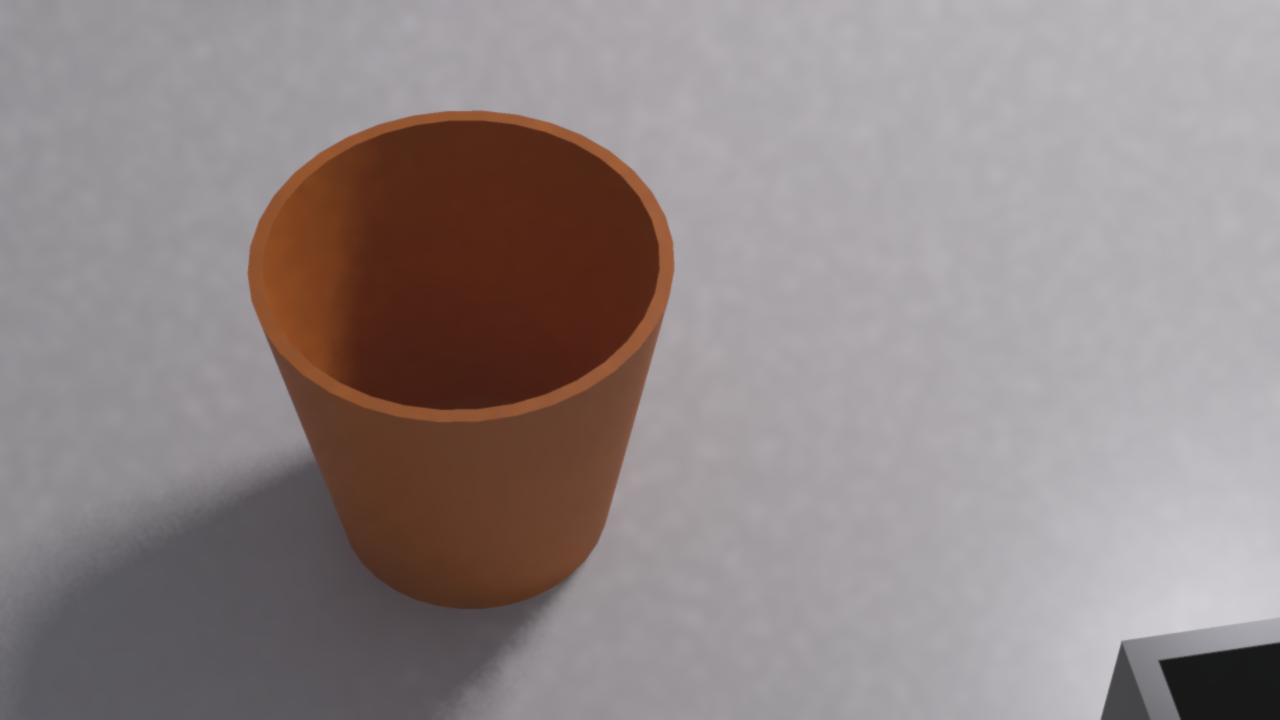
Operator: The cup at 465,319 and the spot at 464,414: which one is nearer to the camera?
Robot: the spot at 464,414
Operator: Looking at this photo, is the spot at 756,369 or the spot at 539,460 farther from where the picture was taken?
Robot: the spot at 756,369
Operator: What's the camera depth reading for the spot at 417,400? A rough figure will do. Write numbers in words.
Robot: sixty centimetres
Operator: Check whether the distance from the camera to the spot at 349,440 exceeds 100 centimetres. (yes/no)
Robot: no
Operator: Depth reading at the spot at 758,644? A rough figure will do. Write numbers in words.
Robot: fifty-six centimetres
